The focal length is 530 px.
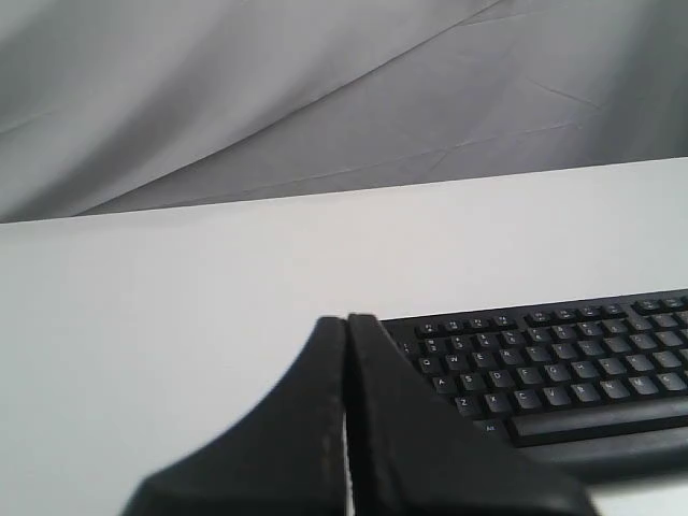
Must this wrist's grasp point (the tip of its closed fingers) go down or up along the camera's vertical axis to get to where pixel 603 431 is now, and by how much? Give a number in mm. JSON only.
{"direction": "down", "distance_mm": 85}

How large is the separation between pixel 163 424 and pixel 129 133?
0.596 m

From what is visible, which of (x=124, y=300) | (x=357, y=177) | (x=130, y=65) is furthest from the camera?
(x=357, y=177)

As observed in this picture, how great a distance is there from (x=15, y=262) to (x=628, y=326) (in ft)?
1.814

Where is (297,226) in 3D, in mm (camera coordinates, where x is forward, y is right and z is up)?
(577, -49, 9)

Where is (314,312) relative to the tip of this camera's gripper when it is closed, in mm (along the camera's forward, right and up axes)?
(321, -25, -33)

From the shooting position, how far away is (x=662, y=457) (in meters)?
0.306

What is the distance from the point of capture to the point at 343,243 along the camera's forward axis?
54.5cm

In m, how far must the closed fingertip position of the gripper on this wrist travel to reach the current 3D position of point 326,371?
0.031

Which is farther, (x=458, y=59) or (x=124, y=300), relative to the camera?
(x=458, y=59)

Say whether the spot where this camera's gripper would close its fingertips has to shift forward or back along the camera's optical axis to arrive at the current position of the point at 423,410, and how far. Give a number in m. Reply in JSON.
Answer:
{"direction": "back", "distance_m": 0.044}

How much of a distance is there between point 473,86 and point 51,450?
832 mm

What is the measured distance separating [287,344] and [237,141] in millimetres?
552

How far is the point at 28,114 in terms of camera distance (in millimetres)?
772

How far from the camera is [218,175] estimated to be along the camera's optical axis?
3.055ft

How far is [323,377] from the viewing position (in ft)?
0.290

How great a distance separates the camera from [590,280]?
47.4 centimetres

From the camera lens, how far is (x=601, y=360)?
0.352 meters

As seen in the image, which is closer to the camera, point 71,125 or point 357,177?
point 71,125

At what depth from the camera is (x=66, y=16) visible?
71.5 cm

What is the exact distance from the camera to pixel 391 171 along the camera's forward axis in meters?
0.998

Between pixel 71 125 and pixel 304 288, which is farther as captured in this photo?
pixel 71 125

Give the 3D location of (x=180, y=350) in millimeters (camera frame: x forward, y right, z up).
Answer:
(418, -127, -92)

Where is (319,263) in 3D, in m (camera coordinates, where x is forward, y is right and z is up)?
(0.515, -0.022, -0.029)

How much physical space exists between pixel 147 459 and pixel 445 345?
206 millimetres

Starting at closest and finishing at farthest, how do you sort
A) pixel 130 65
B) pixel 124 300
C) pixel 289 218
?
pixel 124 300 → pixel 289 218 → pixel 130 65

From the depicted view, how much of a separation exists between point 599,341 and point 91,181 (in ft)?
2.551
